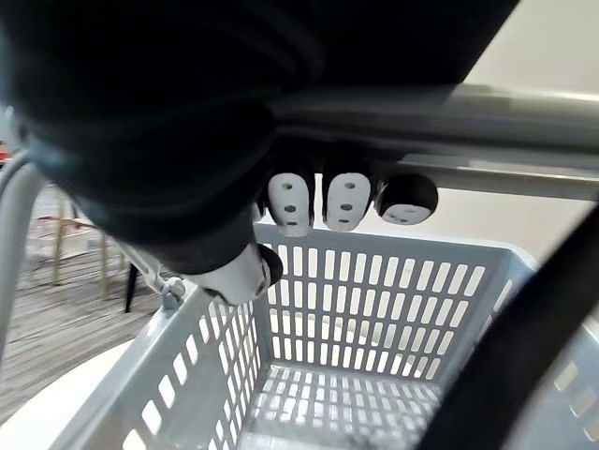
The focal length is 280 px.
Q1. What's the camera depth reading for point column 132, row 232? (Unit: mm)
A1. 65 millimeters

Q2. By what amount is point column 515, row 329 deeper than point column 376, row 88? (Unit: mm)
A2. 21 millimeters

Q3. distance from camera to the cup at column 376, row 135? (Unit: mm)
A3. I don't see the cup anywhere in the frame.

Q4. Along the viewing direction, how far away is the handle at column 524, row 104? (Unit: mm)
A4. 62 millimeters

